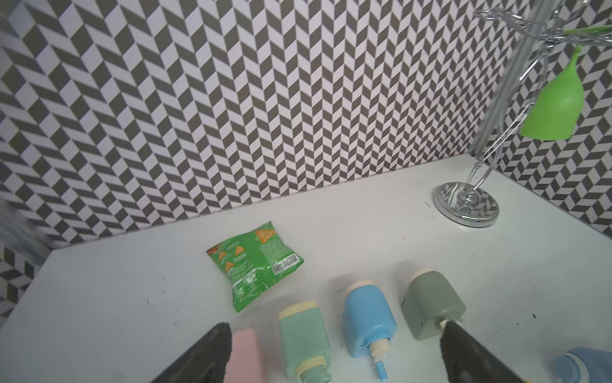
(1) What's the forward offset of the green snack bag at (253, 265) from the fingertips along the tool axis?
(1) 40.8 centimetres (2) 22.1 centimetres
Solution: (2)
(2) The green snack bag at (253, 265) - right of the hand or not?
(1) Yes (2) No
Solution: (2)
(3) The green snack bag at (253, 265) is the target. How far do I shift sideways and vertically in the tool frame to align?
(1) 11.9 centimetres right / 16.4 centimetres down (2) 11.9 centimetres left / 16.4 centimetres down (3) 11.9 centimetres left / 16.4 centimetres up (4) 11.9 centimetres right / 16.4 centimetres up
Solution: (2)
